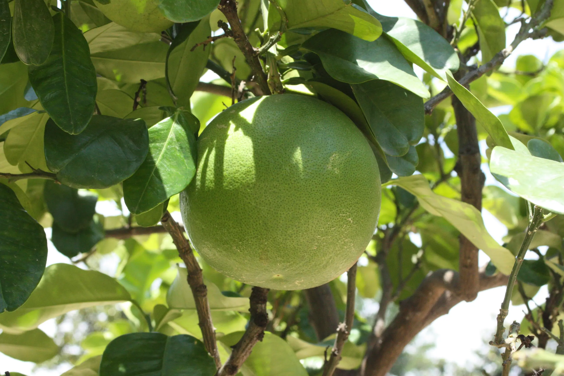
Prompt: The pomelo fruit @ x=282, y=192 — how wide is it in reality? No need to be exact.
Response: About 138 mm.

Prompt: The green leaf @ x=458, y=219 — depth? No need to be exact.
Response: Somewhere near 662 mm.

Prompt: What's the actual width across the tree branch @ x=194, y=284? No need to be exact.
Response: I'd estimate 11 mm.

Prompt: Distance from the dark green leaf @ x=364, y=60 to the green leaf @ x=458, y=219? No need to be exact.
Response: Close to 196 mm.

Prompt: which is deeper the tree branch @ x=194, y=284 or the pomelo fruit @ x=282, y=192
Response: The tree branch, by depth.

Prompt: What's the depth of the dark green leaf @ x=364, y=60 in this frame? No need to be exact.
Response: The dark green leaf @ x=364, y=60 sits about 540 mm away.

